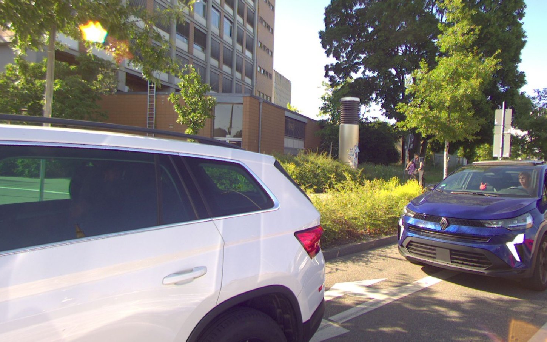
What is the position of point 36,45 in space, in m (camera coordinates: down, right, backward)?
(-1.32, -2.59, -4.03)

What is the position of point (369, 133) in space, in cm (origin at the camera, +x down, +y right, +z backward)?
(-392, 1025, -4019)

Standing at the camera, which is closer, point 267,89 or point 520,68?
point 520,68

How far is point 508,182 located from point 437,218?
10.6 ft

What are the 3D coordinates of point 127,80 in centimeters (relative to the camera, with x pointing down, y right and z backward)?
(-738, -1240, -3162)

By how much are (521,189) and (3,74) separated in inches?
948

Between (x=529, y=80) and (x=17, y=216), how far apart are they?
35.4m

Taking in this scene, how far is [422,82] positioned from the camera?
10924mm

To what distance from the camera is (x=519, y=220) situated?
449 cm

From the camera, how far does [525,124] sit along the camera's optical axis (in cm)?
1885

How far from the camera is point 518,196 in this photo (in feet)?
16.1

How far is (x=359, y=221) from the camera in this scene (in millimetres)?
6991

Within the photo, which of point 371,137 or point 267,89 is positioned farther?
point 267,89

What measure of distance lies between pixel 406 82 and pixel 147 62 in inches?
350

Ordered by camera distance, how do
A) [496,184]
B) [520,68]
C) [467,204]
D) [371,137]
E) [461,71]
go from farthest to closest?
[371,137] > [520,68] > [461,71] > [496,184] > [467,204]

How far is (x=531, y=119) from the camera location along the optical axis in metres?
18.4

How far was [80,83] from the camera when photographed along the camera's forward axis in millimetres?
20227

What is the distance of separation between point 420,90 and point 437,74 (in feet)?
2.31

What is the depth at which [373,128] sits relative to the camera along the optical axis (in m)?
42.3

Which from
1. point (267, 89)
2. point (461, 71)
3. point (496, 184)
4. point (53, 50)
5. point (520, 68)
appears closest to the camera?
point (53, 50)

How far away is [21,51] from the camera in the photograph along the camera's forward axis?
541 cm

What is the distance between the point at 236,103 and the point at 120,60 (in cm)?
1926

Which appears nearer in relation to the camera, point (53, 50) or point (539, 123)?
point (53, 50)
